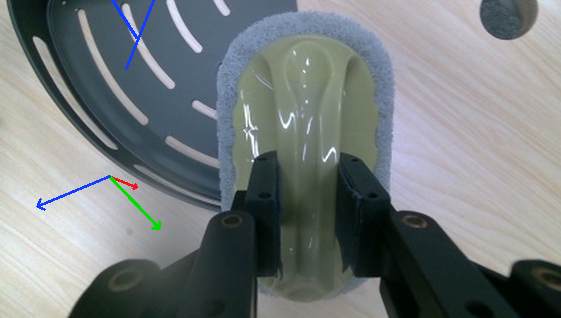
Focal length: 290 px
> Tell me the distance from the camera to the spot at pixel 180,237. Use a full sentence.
Along the camera's viewing axis, the spot at pixel 180,237 is 10.4in out.
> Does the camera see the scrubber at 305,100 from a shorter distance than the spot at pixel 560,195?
Yes.
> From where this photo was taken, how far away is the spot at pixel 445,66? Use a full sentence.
The distance from the camera to the spot at pixel 445,66 is 10.0in.
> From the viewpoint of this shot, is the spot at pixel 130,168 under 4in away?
No.
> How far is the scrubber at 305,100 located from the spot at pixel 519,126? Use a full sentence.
The 3D distance between the scrubber at 305,100 and the spot at pixel 519,126 comes to 10.3in.
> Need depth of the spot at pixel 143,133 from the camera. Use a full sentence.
The z-distance from the camera to the spot at pixel 143,133 is 10.2in.
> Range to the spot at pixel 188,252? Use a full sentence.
The distance from the camera to the spot at pixel 188,252 is 10.4in.
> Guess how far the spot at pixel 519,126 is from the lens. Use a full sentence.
The picture puts the spot at pixel 519,126 at a depth of 10.0in.
